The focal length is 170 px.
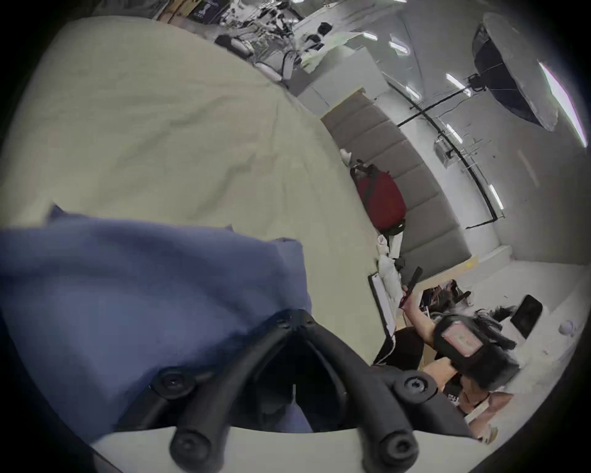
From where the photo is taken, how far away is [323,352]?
2.71 inches

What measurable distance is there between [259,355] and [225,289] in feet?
0.167

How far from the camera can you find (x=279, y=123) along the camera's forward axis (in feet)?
1.269

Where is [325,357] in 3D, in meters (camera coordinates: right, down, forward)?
(0.013, 0.054, 0.066)

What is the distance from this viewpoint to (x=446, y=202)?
0.576 m

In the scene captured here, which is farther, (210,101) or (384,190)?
(384,190)

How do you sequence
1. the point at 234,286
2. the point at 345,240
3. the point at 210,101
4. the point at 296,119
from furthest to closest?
the point at 296,119
the point at 345,240
the point at 210,101
the point at 234,286

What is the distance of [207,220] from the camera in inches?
5.31

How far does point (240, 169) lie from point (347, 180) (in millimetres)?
597

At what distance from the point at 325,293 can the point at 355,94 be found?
1187 millimetres

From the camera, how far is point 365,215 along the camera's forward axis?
0.653m

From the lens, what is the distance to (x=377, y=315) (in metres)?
0.343

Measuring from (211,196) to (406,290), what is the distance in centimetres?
72.8

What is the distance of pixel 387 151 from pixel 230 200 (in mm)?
856

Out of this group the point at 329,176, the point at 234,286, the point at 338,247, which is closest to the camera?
the point at 234,286

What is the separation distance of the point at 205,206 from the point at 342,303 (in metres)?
0.228

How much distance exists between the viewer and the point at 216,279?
10.2 centimetres

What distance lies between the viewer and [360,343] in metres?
0.243

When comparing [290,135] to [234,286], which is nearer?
[234,286]

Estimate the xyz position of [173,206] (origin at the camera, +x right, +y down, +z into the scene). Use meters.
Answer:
(-0.094, -0.023, 0.112)

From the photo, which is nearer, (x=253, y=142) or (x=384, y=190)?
(x=253, y=142)

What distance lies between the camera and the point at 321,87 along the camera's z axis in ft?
7.185

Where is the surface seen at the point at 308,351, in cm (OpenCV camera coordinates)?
(0.6, 5.8, 7.6)
